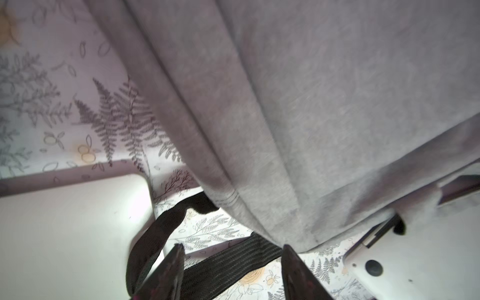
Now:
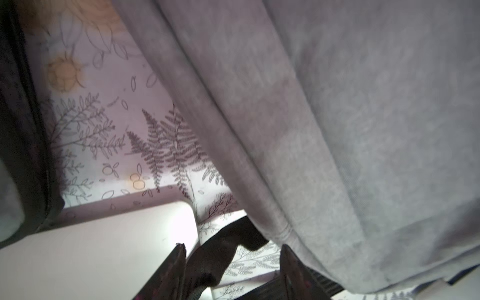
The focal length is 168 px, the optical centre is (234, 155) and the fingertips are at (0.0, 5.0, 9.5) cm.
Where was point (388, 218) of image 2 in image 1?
[314, 186]
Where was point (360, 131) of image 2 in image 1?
[289, 109]
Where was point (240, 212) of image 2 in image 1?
[197, 189]
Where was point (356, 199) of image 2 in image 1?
[290, 170]
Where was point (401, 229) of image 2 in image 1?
[325, 197]
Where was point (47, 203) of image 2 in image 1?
out of view
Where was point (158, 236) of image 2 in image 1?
[110, 209]
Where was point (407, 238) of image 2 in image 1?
[330, 205]
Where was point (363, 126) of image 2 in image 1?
[292, 105]
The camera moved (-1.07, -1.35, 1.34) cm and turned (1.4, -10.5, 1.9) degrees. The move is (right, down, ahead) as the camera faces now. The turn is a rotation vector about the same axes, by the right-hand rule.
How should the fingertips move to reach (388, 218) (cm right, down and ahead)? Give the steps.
Match in image 1: (314, 186)
Lens distortion: small
With the camera's turn undone = (314, 186) rotated by (-1.4, 10.5, -1.9) degrees = (358, 191)
Shift in x = 358 − 388 = -30 px
Pixels from centre = 358 − 234 = 124 px
Depth = (focal length × move right − pixels from centre × move ahead) / shift = (168 × (-1.07) − 124 × 1.34) / (-30) = (-179.76 − 166.16) / (-30) = -345.92 / (-30) = 11.5 cm
Right of the camera ≈ 10.6 cm
Down from the camera ≈ 4.0 cm
Offset = (right, down, depth) − fingertips = (10.6, 4.0, 11.5) − (0.0, 5.0, 9.5) = (10.6, -1.0, 2.0) cm
Is that point where the fingertips would close? no
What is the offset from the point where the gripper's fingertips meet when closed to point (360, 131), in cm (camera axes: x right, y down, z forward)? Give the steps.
Match in image 1: (289, 109)
Lens distortion: small
With the camera's turn undone = (289, 109) rotated by (-1.4, 10.5, -1.9) degrees = (323, 107)
Shift in x = 323 − 360 = -37 px
Pixels from centre = 323 − 234 = 89 px
Depth = (focal length × move right − pixels from centre × move ahead) / shift = (168 × (-1.07) − 89 × 1.34) / (-37) = (-179.76 − 119.26) / (-37) = -299.02 / (-37) = 8.1 cm
Right of the camera = (x − centre x) × depth / focal length = (360 − 234) × 8.1 / 168 = 6.1 cm
Down from the camera = (y − centre y) × depth / focal length = (131 − 155) × 8.1 / 168 = -1.2 cm
Offset = (right, down, depth) − fingertips = (6.1, -1.2, 8.1) − (0.0, 5.0, 9.5) = (6.1, -6.2, -1.4) cm
Is that point where the fingertips would close? no
